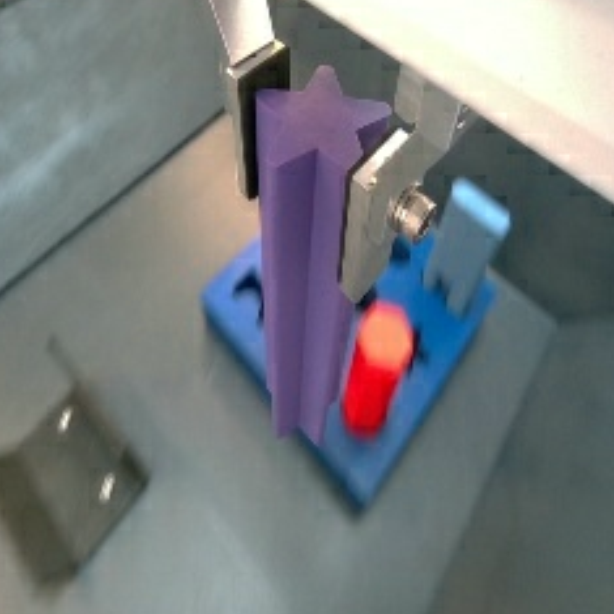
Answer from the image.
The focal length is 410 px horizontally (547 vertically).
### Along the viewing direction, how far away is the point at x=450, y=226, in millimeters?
383 millimeters

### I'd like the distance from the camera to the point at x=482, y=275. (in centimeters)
38.7 centimeters

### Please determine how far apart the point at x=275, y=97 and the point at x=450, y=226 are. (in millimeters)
291 millimeters

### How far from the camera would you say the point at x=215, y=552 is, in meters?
0.373 meters

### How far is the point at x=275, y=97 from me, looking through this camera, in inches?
5.1 inches

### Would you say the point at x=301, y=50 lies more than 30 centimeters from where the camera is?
yes

